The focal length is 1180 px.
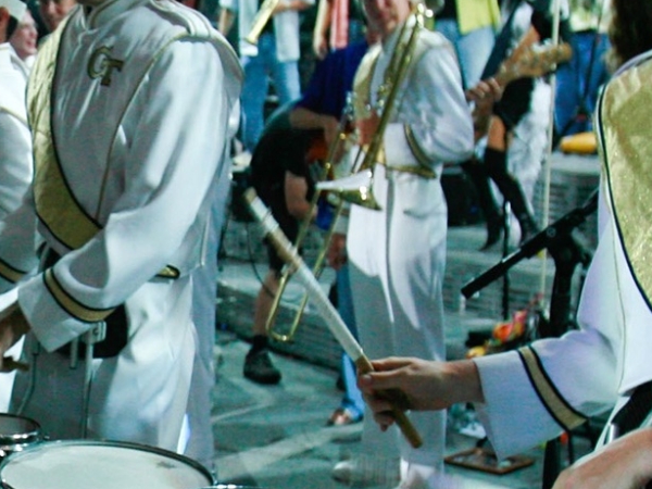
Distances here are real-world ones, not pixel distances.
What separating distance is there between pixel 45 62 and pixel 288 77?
5395 millimetres

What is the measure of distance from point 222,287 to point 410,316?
11.1 ft

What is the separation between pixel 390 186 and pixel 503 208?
1.81 metres

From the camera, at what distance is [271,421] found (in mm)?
5791

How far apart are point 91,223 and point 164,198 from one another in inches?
10.1

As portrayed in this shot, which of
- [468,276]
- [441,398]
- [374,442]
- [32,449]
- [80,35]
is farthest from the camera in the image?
[468,276]

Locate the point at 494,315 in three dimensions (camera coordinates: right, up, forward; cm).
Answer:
(91, -38, 631)

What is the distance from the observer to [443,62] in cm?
465

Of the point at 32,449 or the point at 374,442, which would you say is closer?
the point at 32,449

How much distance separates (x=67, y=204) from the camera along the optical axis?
2675 millimetres

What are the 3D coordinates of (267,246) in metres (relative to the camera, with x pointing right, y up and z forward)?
(-0.33, -0.01, 6.74)

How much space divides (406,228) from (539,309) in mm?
617

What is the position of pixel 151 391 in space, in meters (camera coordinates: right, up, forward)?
(-0.40, -0.34, 2.76)

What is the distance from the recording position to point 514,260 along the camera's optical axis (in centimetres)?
287

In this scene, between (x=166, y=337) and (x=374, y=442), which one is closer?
(x=166, y=337)

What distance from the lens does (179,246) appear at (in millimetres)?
2599

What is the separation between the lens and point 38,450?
7.35 ft

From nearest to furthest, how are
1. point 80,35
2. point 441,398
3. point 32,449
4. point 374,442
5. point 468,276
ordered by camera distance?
point 441,398 → point 32,449 → point 80,35 → point 374,442 → point 468,276

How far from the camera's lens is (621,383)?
1480 mm

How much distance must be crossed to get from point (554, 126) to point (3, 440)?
4.72m

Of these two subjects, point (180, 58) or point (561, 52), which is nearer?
point (180, 58)

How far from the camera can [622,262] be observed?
1.44 metres

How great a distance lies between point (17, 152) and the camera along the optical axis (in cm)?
339
